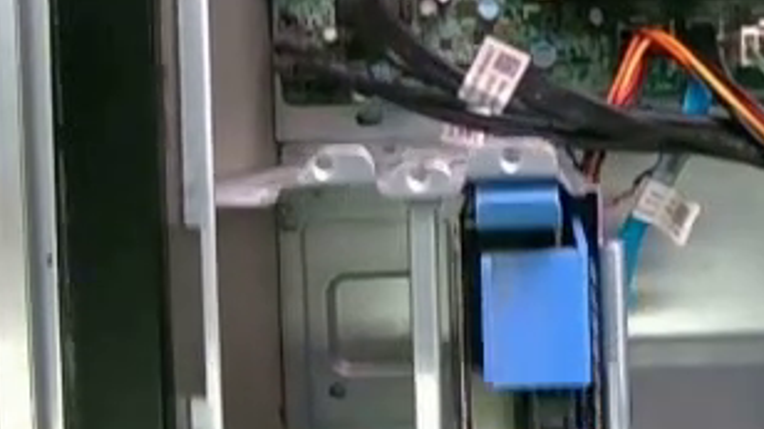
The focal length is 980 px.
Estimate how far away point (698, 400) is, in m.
0.34
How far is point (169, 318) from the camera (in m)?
0.18
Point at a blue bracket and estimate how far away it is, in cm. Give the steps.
Pixel: (534, 264)
Opposite edges: (528, 181), (543, 387)
Size in the image = sqrt((543 - 528)**2 + (387 - 181)**2) = 207 px
True size ~ 4.0 cm
Distance = focal length * true size / size in the image = 980 * 4.0 / 207 = 18.9 cm
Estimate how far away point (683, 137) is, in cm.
27.2
